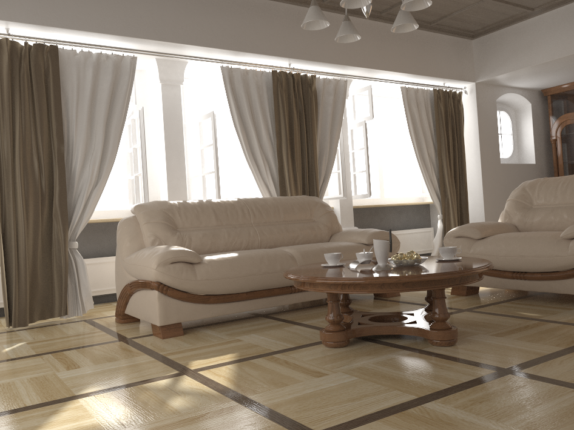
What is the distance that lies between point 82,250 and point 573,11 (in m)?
5.74

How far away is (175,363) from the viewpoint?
2708mm

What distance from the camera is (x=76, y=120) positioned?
439cm

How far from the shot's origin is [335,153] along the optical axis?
5.88 m

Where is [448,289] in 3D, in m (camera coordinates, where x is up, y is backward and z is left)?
(-0.64, -4.61, -1.37)

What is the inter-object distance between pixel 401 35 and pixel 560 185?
289 cm

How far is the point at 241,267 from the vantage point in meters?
3.61

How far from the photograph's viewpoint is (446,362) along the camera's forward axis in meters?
2.44

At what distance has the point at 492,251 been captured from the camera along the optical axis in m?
3.95

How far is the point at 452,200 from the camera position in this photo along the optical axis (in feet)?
21.9

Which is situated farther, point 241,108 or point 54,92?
point 241,108

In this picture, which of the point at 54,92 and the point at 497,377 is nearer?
the point at 497,377

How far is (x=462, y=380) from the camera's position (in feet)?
7.15

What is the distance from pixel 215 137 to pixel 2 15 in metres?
2.05

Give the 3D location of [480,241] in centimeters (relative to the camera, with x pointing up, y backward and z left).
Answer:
(-20, -410, -146)

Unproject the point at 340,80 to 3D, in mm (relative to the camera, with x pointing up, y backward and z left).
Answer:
(1499, -5970, -596)

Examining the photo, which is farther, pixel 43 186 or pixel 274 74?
pixel 274 74

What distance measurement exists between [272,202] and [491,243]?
177cm

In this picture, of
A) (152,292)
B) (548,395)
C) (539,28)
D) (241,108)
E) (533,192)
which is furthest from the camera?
(539,28)

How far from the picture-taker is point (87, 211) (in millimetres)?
4400

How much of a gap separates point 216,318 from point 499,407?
2.41 metres

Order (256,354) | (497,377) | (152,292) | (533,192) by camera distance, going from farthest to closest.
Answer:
(533,192), (152,292), (256,354), (497,377)

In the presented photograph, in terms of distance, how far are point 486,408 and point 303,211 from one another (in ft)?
9.73
